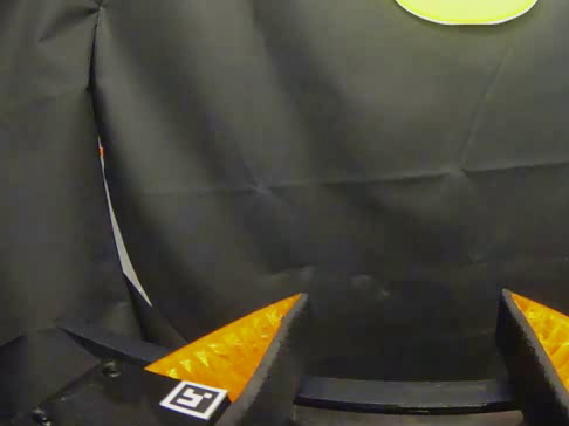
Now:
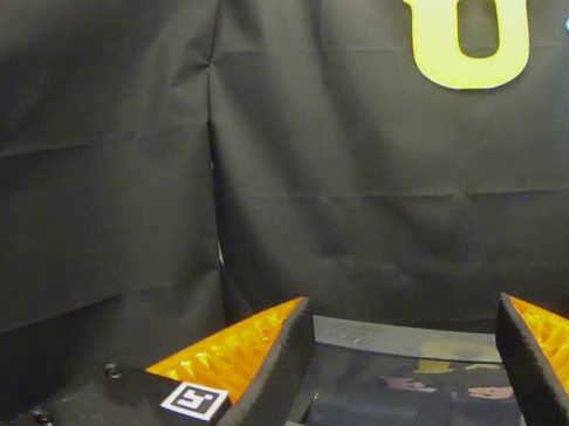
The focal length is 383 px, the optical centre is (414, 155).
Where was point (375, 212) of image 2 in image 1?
[336, 206]
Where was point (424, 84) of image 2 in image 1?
[401, 20]
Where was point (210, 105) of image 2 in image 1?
[94, 64]
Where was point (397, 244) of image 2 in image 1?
[371, 248]
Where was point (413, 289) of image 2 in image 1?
[398, 306]
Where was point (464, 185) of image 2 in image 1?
[462, 161]
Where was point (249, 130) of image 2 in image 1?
[149, 95]
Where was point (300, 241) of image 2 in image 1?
[233, 254]
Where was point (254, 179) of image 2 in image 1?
[159, 168]
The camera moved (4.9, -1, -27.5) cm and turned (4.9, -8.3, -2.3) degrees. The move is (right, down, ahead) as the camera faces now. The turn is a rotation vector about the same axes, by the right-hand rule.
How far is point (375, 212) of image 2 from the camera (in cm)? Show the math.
Match in image 1: (336, 206)
Lens distortion: too large to triangulate
Depth by eye: about 86.1 cm
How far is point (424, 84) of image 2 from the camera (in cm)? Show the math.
Match in image 1: (401, 20)
Lens distortion: too large to triangulate
Depth by eye: about 86.4 cm
